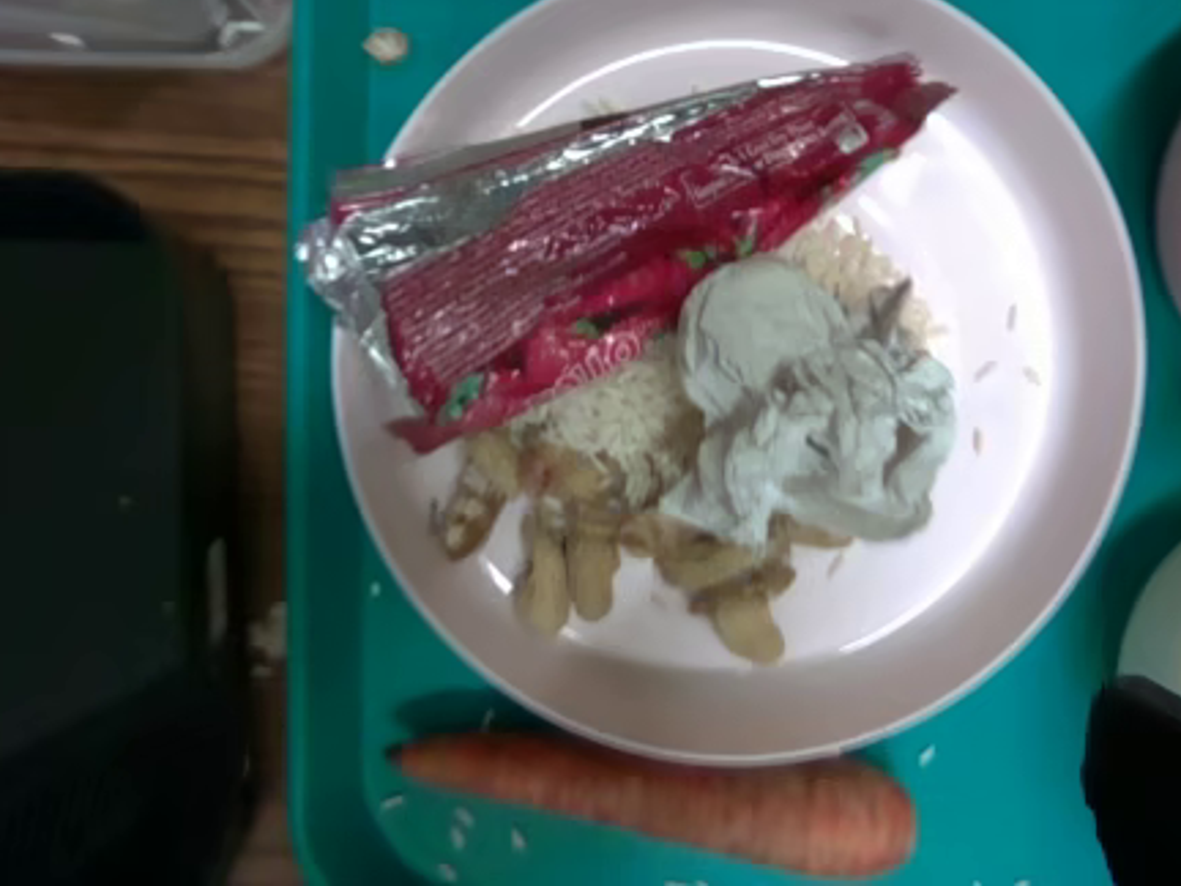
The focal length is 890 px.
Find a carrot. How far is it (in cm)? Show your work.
Location: (665, 805)
Edges: (433, 786), (913, 823)
Size in the image = sqrt((913 - 433)^2 + (823 - 786)^2) = 481 px
Actual size: about 11.8 cm
Distance = focal length * actual size / size in the image = 890 * 11.8 / 481 = 21.8 cm
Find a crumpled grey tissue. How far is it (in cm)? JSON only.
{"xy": [816, 422], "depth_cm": 16.3}
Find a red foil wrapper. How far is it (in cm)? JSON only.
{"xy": [608, 228], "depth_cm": 17.7}
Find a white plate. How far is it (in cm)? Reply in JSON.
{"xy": [1023, 313], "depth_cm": 22.1}
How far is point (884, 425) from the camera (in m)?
0.171
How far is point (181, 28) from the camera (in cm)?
20.7
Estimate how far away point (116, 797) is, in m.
0.074
